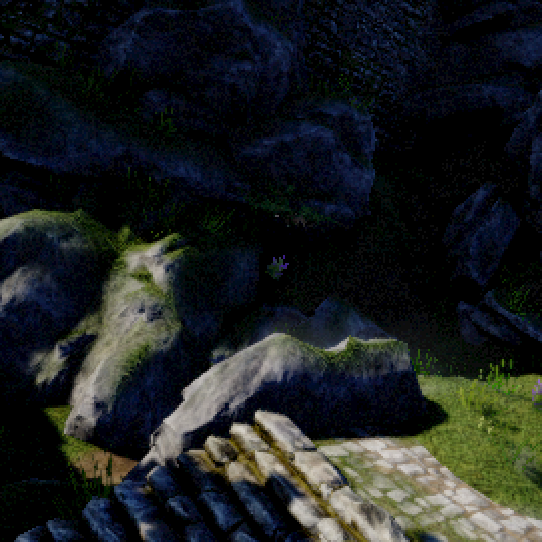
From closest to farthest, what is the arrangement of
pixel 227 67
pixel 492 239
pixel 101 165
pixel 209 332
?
pixel 209 332 → pixel 101 165 → pixel 227 67 → pixel 492 239

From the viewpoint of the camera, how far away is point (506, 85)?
22699 mm

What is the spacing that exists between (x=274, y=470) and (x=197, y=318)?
19.4 ft

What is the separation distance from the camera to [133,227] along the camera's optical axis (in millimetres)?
13267

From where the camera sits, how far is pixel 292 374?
8.09m

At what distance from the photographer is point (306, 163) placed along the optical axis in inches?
654

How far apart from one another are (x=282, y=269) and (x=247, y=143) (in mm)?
3369

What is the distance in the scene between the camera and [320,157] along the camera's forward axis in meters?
16.8

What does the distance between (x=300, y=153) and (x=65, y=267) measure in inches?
269

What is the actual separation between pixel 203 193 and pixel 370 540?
10.2 metres

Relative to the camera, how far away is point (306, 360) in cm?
827

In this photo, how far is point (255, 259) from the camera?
15.1 metres

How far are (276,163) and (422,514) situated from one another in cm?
1098

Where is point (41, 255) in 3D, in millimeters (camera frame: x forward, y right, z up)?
(11763, -3749, 244)

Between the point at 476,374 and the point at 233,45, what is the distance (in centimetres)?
985

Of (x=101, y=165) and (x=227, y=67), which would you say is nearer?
(x=101, y=165)

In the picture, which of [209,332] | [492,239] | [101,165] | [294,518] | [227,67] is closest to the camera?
[294,518]

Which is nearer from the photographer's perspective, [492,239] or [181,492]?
[181,492]

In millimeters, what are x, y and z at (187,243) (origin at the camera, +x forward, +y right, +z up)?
(13286, -1548, 528)

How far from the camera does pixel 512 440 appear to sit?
29.9 feet

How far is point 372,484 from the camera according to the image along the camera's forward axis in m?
7.23

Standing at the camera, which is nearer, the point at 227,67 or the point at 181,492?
the point at 181,492

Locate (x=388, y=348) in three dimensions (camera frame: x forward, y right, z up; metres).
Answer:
(9.12, 1.72, -1.12)
